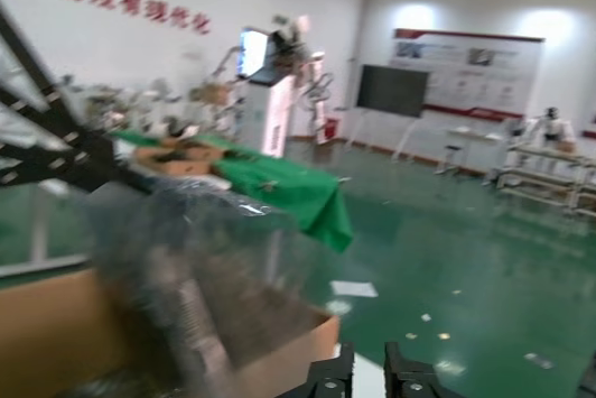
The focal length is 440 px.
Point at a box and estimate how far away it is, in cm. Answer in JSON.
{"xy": [145, 155], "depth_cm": 171.2}
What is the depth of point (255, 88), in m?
3.306
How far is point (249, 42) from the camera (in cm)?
787.2
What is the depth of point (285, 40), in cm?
340.9
